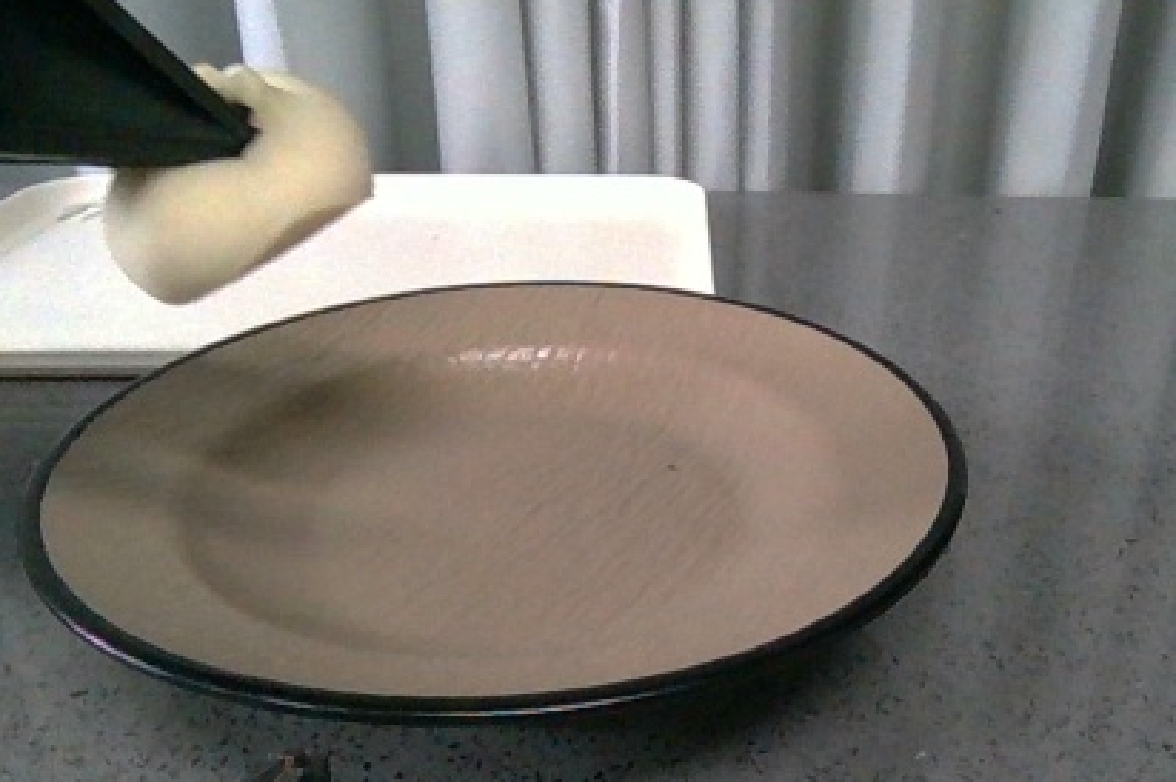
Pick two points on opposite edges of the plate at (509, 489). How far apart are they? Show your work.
True size ≈ 20.9 cm
Edge pixels: (29, 502), (963, 502)
Size in pixels = 963 − 29 = 934 px
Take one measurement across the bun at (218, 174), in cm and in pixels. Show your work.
True size ≈ 6.3 cm
Edge pixels: (109, 248), (335, 97)
Size in pixels = √((335 − 109)² + (248 − 97)²) = 272 px
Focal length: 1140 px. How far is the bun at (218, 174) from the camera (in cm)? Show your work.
Distance from the camera = focal length × true size / size in pixels = 1140 × 6.3 / 272 = 26.4 cm
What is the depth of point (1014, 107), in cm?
68.3
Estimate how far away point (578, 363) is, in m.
0.362
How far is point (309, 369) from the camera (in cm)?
33.7
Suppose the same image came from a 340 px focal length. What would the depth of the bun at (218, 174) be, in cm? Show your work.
Distance from the camera = focal length × true size / size in pixels = 340 × 6.3 / 272 = 7.9 cm
